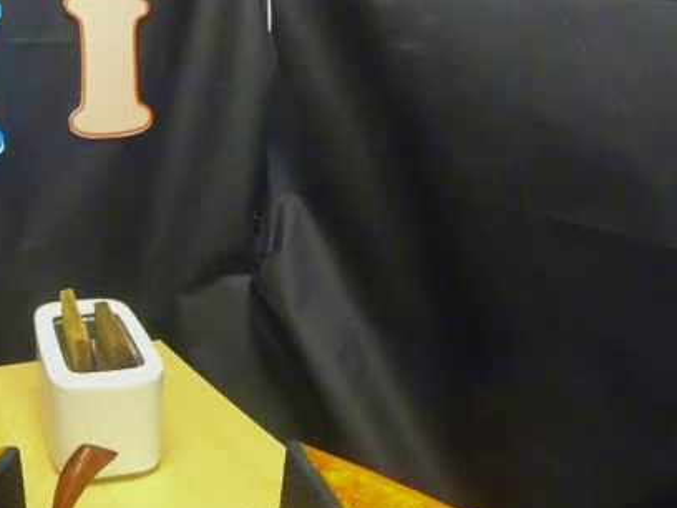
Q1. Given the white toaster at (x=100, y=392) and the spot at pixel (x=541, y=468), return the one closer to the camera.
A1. The white toaster at (x=100, y=392)

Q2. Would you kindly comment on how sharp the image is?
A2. Slightly soft and grainy.

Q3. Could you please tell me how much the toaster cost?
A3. Sorry, the photo can't show its price.

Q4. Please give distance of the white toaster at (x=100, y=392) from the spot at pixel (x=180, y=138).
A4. 64.4 centimetres

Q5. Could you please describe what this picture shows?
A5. A small white toaster with two brown slices sticking out of it stands on a pale yellow surface in front of a black fabric backdrop, with a letter-shaped decoration hanging above and a curved brown object at the bottom.

